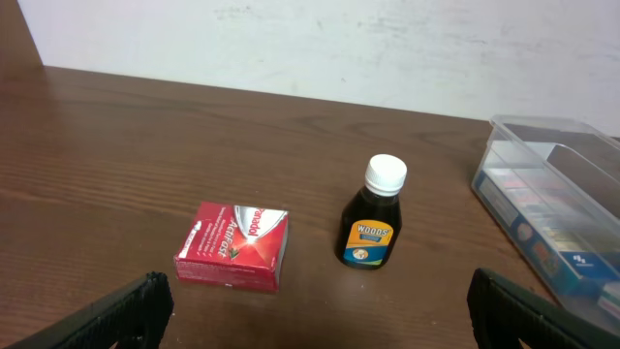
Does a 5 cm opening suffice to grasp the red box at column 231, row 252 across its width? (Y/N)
N
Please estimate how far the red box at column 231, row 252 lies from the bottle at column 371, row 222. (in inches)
5 in
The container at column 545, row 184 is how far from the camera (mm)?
321 mm
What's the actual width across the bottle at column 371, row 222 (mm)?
47 mm
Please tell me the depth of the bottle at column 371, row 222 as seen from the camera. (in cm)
26 cm
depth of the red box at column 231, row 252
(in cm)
26 cm
